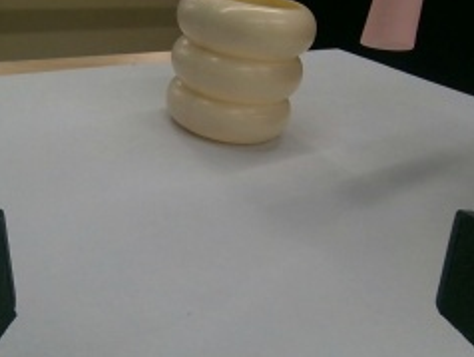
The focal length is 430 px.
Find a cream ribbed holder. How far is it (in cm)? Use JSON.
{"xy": [247, 28], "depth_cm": 28.6}
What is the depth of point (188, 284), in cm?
20.5
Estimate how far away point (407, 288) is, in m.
0.226
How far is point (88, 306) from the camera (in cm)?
18.5
